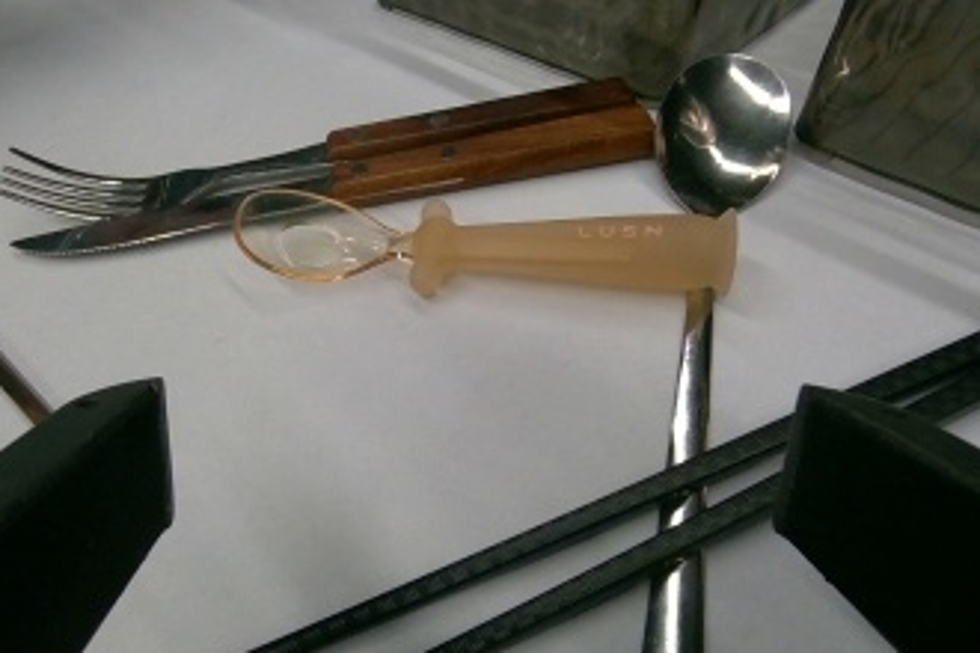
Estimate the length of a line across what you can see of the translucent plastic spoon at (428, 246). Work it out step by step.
Physical size ≈ 13.8 cm
Edges: (235, 237), (736, 261)
Apparent size = √((736 − 235)² + (261 − 237)²) = 502 px
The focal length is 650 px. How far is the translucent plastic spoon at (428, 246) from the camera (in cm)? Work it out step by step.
Depth = focal length × physical size / apparent size = 650 × 13.8 / 502 = 17.9 cm
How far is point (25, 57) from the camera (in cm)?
30.5
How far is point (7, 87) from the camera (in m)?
0.289
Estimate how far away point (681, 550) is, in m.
0.122
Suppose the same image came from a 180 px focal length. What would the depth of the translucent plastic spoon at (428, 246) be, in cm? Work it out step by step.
Depth = focal length × physical size / apparent size = 180 × 13.8 / 502 = 4.9 cm
